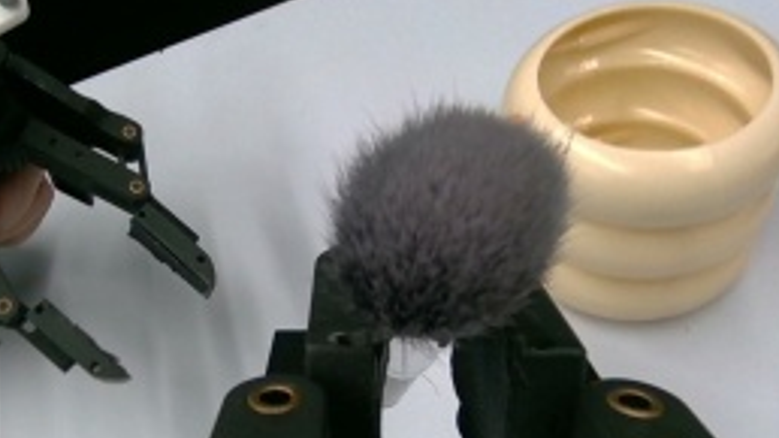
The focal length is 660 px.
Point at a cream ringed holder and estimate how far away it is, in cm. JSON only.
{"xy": [656, 155], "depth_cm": 21.1}
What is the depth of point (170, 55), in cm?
47.5
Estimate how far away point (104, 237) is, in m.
0.39
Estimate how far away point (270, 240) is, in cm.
35.8
